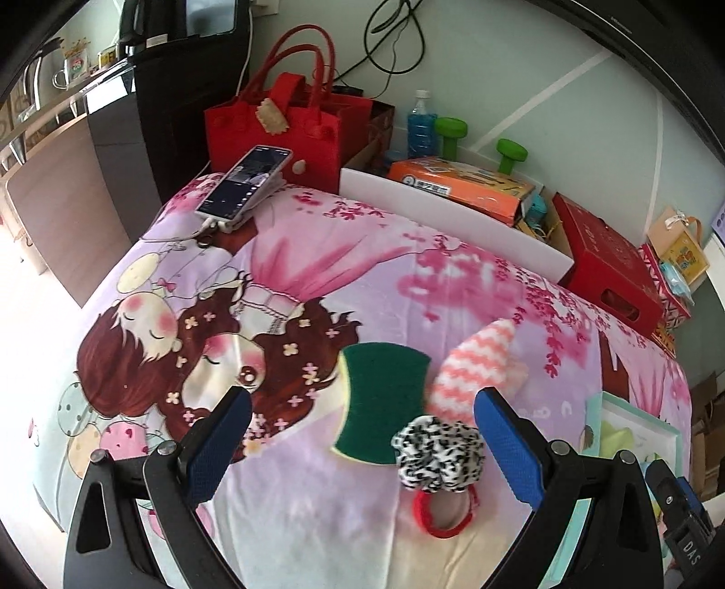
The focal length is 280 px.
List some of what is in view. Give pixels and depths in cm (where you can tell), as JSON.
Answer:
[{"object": "red box", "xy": [610, 258]}, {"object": "white board", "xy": [449, 227], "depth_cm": 40.0}, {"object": "black-and-white scrunchie", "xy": [438, 449], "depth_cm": 15.1}, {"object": "pink-and-white striped sock", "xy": [472, 368], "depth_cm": 22.0}, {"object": "phone", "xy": [245, 186], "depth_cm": 34.0}, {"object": "orange box", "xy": [462, 184], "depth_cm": 38.5}]

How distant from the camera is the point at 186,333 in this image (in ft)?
0.78

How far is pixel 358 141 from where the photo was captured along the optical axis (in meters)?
0.42

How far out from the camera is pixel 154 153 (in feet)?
1.15

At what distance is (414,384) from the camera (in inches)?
8.48

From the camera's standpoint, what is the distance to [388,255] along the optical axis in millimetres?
340

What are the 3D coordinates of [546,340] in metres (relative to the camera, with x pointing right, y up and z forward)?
(0.238, -0.037, 0.300)

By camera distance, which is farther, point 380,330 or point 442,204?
point 442,204

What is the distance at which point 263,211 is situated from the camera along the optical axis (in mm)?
363

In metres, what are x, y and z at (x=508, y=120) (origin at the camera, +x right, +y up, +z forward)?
(0.337, 0.439, 0.459)

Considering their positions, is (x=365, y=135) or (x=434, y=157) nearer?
(x=365, y=135)

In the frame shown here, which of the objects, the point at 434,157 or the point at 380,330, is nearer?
the point at 380,330

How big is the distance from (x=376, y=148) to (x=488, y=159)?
275 mm

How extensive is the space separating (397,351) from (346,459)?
99mm

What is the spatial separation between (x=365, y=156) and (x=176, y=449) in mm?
545

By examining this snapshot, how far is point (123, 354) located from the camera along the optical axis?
0.685 ft

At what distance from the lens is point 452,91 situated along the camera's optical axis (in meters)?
0.46

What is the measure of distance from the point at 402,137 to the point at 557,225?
415 millimetres
